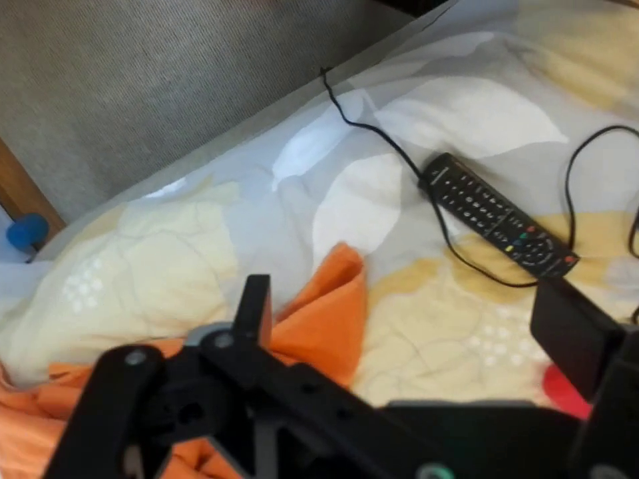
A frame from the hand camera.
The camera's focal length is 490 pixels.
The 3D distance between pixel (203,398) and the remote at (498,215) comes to 50.1 centimeters.
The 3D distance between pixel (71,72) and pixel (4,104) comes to 19.6 centimeters.
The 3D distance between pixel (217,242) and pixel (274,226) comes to 7.4 centimeters.
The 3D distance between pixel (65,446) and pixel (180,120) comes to 120.5 centimeters.
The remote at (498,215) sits 55.4 centimeters from the camera.
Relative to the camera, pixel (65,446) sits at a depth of 8.1 centimeters.
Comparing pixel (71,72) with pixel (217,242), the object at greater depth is pixel (71,72).
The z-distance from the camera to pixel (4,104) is 118.9 centimeters.
